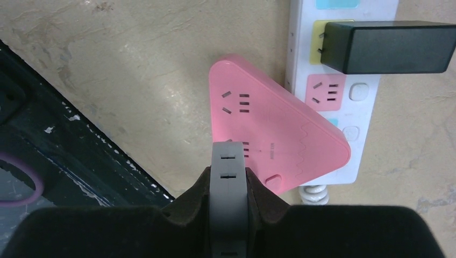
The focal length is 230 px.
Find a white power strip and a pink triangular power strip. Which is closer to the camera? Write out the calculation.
White power strip: pixel (350, 117), depth ≈ 21.6 cm
Pink triangular power strip: pixel (297, 147), depth ≈ 19.2 cm
Comparison: 19.2 < 21.6
Closer: pink triangular power strip
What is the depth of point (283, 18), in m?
0.208
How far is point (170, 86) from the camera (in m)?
0.229
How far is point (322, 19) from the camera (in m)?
0.181
